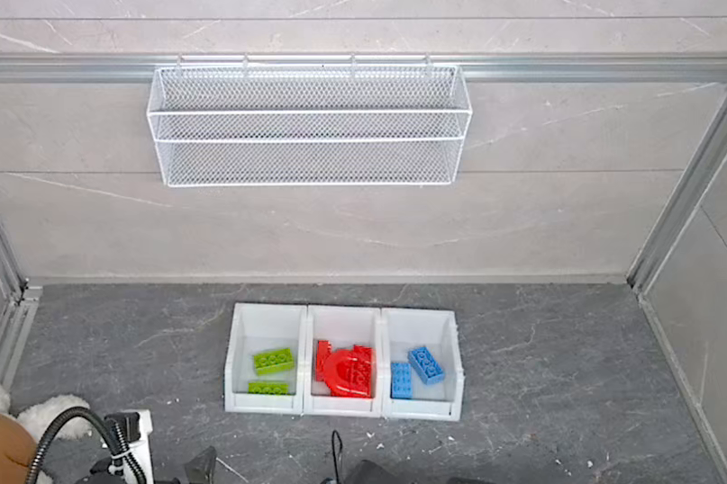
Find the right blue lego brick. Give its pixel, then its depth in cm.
(402, 377), 107.3 cm
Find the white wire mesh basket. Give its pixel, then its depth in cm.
(415, 130), 90.2 cm
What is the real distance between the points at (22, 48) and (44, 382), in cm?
51.0
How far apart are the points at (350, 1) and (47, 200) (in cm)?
59.5
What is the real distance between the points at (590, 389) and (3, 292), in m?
1.071
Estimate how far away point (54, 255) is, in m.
1.223
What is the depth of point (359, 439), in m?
1.020
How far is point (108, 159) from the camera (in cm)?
106.5
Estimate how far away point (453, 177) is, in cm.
96.2
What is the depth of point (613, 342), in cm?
115.1
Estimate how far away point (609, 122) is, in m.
1.023
